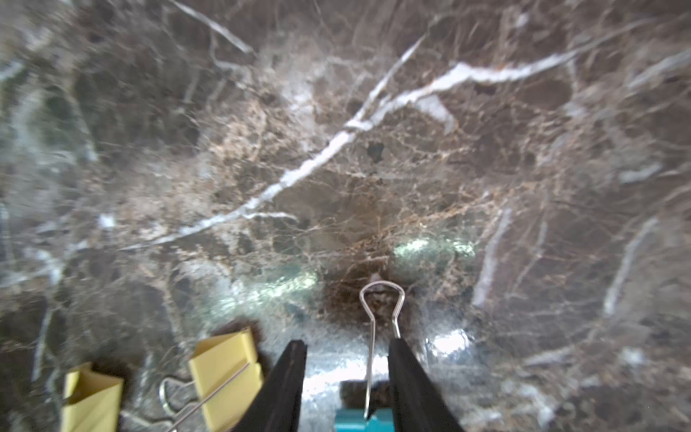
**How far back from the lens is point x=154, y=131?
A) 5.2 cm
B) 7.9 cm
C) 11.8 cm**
C)

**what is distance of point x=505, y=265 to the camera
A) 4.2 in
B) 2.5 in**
A)

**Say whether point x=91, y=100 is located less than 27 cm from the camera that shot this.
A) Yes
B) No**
A)

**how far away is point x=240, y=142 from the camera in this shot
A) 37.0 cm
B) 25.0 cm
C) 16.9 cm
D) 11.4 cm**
D)

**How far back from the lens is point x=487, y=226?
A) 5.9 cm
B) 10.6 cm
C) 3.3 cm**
B)

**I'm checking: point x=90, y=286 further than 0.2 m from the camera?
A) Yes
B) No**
B)

